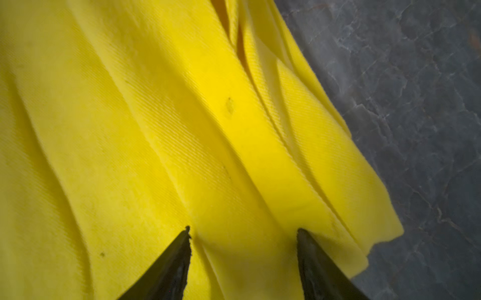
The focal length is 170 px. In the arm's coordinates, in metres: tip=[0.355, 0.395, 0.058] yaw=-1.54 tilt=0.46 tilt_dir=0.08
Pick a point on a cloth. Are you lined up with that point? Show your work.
Cloth: pixel (171, 121)
Spot straight below the gripper: (241, 238)
Gap right in the picture ≈ -0.040 m
Gap up in the picture ≈ 0.063 m
Picture right, in the arm's axes = (cos(yaw), sin(yaw)) = (cos(-1.54), sin(-1.54)) = (0.031, -1.000)
Picture up, in the arm's axes = (-sin(yaw), cos(yaw)) = (1.000, 0.031)
Move = gap right * picture right + gap up * picture up = -0.040 * (0.031, -1.000) + 0.063 * (1.000, 0.031) = (0.062, 0.042) m
New position = tip + move = (0.355, 0.395) + (0.062, 0.042) = (0.417, 0.437) m
Distance to move = sqrt(0.062^2 + 0.042^2) = 0.075 m
Lined up (within 0.02 m)? 0.075 >= 0.02, so no
